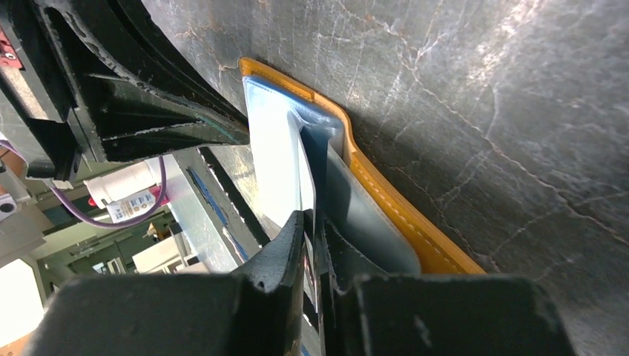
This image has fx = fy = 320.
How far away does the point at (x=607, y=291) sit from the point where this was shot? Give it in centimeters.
The camera is 7.2 cm from the point at (x=607, y=291).
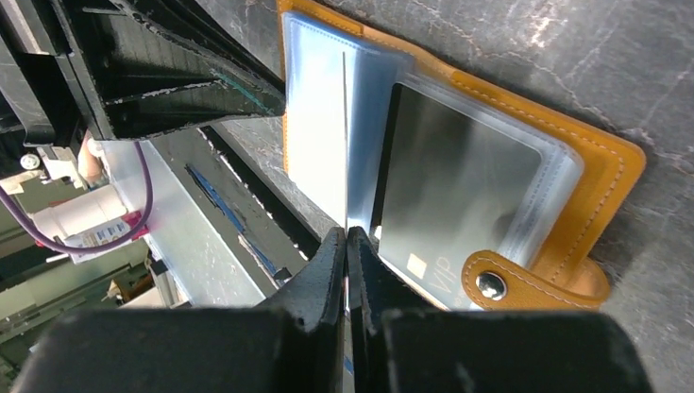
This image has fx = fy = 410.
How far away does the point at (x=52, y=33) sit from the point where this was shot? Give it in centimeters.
The camera is 13.4 cm from the point at (x=52, y=33).
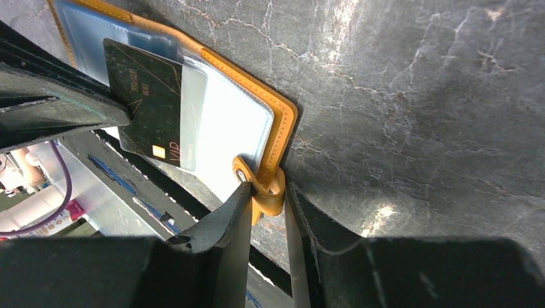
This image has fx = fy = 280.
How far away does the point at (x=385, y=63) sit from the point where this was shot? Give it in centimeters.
The camera is 8.9 cm from the point at (x=385, y=63).
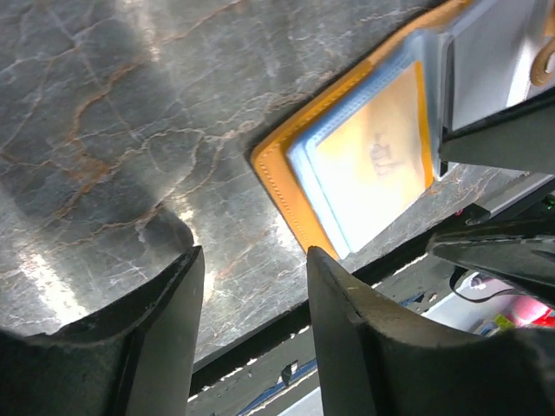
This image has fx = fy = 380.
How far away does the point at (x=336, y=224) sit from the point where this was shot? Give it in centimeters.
The camera is 18.3 cm from the point at (x=336, y=224).
